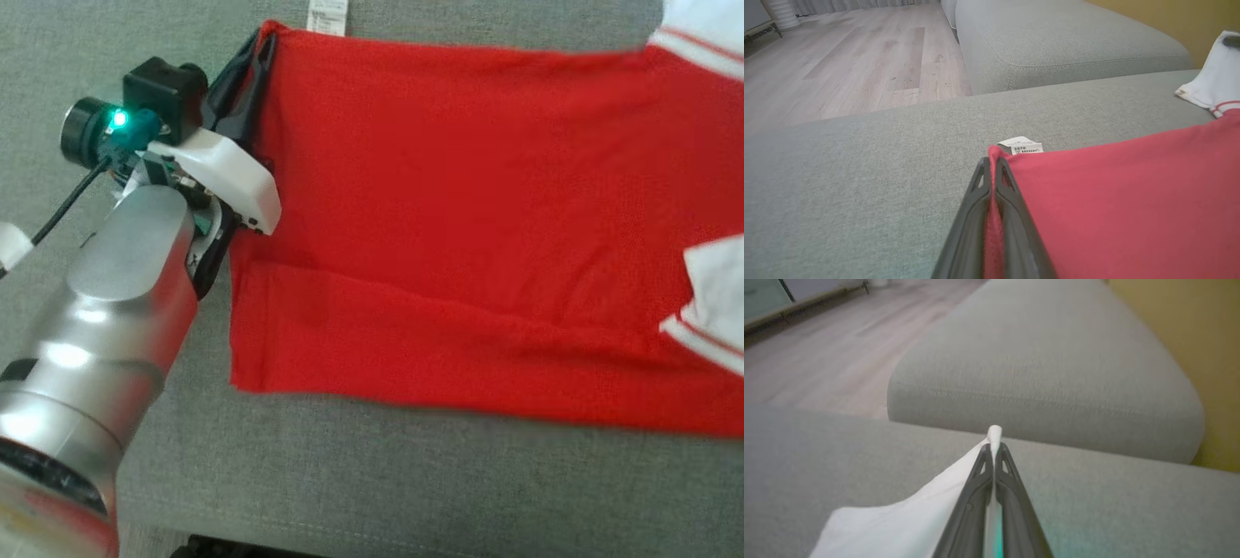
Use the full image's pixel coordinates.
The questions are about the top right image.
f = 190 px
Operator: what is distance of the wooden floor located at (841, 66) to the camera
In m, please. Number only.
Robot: 1.205
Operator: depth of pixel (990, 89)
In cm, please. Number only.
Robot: 44.7
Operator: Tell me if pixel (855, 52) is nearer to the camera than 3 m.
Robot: yes
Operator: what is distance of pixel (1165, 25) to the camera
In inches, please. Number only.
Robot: 22.5
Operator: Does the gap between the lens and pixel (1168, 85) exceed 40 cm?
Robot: no
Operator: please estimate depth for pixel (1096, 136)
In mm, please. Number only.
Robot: 174
